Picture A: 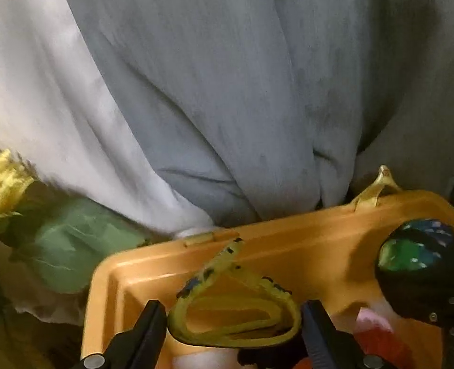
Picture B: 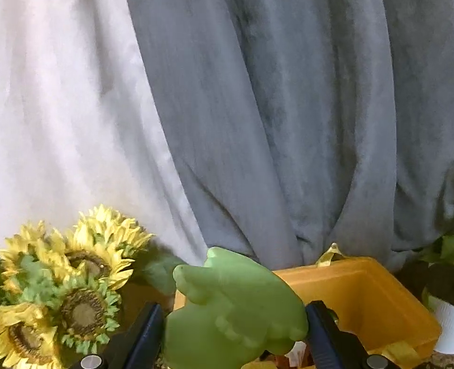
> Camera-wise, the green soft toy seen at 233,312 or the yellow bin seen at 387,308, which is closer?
the green soft toy
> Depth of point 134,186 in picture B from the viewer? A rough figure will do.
383 millimetres
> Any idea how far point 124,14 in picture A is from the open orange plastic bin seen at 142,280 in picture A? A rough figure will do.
189 millimetres
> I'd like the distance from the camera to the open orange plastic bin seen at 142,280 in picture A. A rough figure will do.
192 millimetres
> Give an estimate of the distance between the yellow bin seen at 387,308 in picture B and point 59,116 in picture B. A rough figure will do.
528 millimetres
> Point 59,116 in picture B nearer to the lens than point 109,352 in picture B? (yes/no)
no
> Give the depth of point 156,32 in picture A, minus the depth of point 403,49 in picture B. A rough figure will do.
-201 millimetres
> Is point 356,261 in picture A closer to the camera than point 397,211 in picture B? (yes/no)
yes
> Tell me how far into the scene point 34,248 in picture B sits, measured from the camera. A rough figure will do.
258 millimetres
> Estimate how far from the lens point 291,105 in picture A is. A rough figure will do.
197 millimetres
